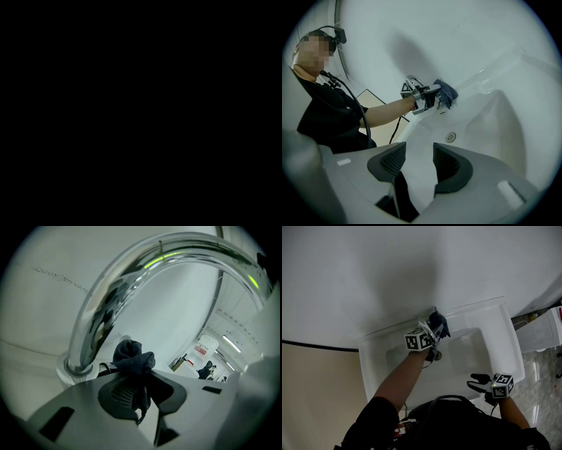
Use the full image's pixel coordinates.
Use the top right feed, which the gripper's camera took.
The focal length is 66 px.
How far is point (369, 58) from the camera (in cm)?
47.4
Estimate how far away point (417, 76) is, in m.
0.428
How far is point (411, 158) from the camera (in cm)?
42.2
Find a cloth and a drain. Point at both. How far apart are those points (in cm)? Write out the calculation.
Cloth: at (446, 92), depth ≈ 29.0 cm
Drain: at (450, 136), depth ≈ 36.3 cm
Gap in the image plane ≈ 24.8 cm
Depth gap = 36.3 − 29.0 = 7.3 cm
Total distance = √(gap in the image plane² + depth gap²) = √(24.8² + 7.3²) = 25.9 cm
